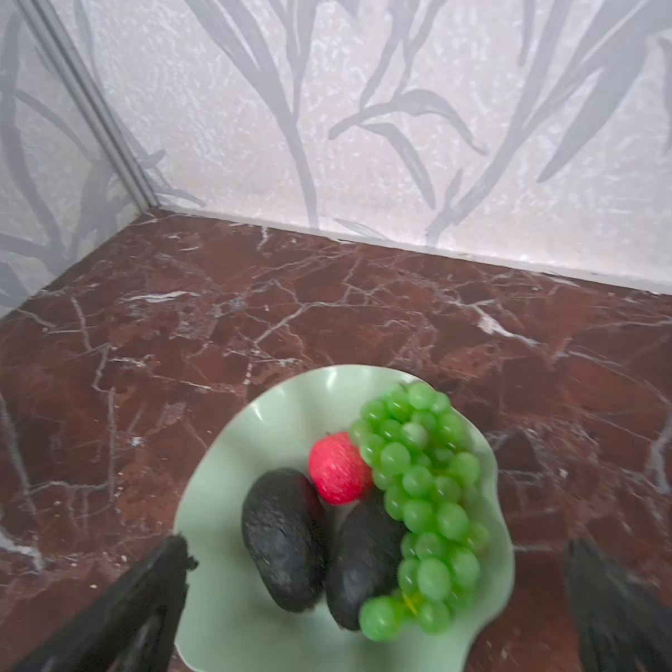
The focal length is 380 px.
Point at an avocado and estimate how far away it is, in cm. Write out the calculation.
Position in the image: (285, 537)
Edges: (244, 541), (326, 539)
Size in the image = √((326 − 244)² + (541 − 539)²) = 82 px
Physical size ≈ 5.6 cm
Distance = focal length × physical size / size in the image = 380 × 5.6 / 82 = 26.0 cm
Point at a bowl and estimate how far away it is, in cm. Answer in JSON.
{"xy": [236, 633], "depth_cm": 23.6}
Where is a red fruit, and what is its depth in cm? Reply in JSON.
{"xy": [341, 474], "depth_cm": 28.4}
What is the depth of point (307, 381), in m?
0.334
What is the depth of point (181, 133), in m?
0.628
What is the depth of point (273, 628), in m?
0.253
